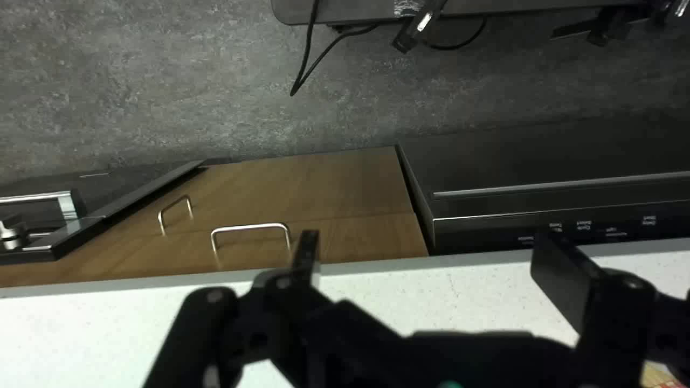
1. What's the distance from my viewpoint to point <587, 342>? Answer in a sentence.
It's roughly 86 mm from the lens.
2. Need the camera-distance difference: point <545, 330> minus point <433, 369>. Tell me briefly.
Something like 338 mm.
3. Now determine: point <163, 199> or point <1, 82>, which is farther from the camera? Answer in a sentence.
My answer is point <1, 82>.
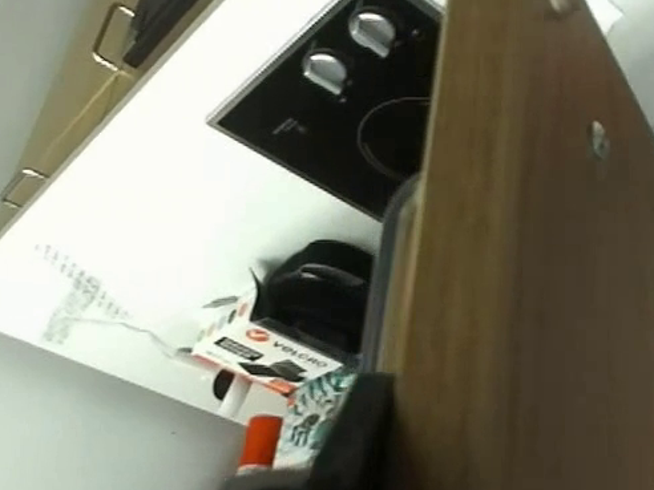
4. What's the distance from my viewpoint to point <164, 161>? Answer in a sentence.
It's roughly 1191 mm from the lens.
5. Need the camera-distance difference: point <154, 302> minus point <452, 251>. Tell me briefly.
Something like 1340 mm.
6. Now determine: point <92, 454> or point <279, 323>, which is farther from the camera? Answer in a sentence.
My answer is point <92, 454>.
